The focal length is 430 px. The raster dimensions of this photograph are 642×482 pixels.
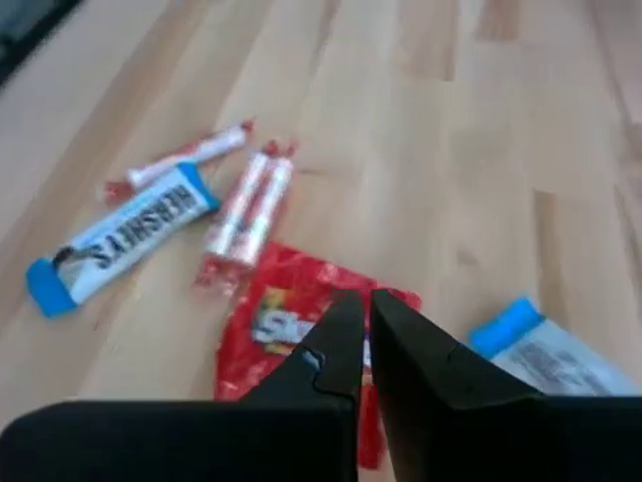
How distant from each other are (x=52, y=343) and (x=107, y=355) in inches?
0.97

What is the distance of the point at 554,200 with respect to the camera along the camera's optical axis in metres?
0.216

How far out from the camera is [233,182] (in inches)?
8.79

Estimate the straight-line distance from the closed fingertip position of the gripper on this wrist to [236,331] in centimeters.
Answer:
8.5

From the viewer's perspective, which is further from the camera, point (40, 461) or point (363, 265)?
point (363, 265)

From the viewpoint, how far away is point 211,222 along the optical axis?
8.22 inches

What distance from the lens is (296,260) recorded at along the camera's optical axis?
0.639 feet

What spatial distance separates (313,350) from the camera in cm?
7.3

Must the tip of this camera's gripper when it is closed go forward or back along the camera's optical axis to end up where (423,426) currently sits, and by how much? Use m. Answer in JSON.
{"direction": "back", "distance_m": 0.043}

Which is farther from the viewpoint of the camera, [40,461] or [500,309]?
[500,309]

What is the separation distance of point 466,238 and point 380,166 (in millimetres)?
59

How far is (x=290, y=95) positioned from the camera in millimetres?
261

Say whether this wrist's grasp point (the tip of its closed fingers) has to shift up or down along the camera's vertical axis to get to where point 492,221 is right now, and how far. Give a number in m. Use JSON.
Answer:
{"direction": "up", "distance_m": 0.027}

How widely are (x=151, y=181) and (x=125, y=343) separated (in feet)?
0.266

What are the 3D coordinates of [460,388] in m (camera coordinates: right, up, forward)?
(0.019, -0.020, 0.060)

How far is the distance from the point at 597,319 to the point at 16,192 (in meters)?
0.282

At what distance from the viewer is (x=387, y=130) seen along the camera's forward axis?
0.245 metres

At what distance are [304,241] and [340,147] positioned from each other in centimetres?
6.3

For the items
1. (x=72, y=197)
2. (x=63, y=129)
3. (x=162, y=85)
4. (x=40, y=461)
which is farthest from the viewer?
(x=162, y=85)

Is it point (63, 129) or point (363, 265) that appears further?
point (63, 129)

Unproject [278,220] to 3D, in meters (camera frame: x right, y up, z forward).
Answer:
(-0.020, 0.010, 0.212)

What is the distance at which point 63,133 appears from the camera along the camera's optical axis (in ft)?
0.810

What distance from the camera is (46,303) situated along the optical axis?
0.594ft

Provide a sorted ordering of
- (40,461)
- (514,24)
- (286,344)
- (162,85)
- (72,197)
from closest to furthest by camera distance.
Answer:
(40,461)
(286,344)
(72,197)
(162,85)
(514,24)

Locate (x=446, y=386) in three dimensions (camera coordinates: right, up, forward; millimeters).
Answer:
(18, -20, 61)

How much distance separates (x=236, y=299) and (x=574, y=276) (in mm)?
151

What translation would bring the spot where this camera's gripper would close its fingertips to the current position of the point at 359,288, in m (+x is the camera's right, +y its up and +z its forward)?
(0.003, -0.003, 0.080)
